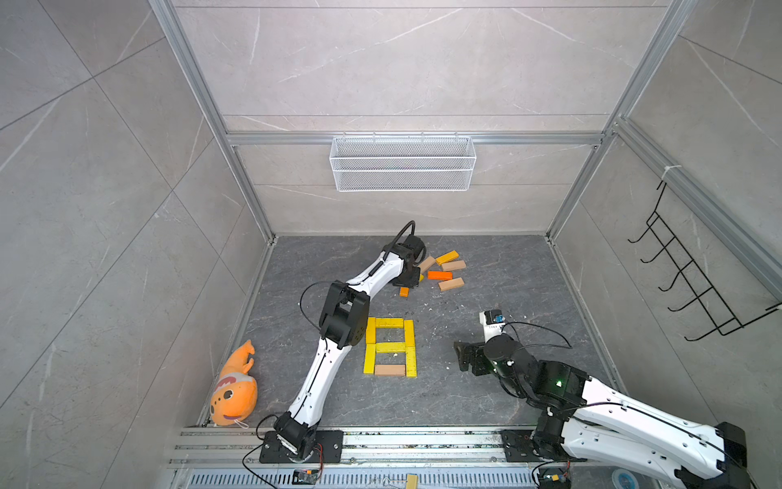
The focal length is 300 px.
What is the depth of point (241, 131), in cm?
92.8
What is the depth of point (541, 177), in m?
1.066
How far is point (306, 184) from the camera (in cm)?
107.9
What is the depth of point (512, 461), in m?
0.729
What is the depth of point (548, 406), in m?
0.513
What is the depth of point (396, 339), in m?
0.942
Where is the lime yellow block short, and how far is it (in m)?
(409, 324), 0.960 m
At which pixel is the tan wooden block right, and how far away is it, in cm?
(380, 370), 86.9 cm
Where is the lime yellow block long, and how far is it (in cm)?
(393, 347), 91.3 cm
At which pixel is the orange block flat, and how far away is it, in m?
(430, 275), 1.091 m
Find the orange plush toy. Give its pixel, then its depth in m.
(233, 398), 0.740 m
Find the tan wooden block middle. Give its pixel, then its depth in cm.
(455, 265), 112.7 cm
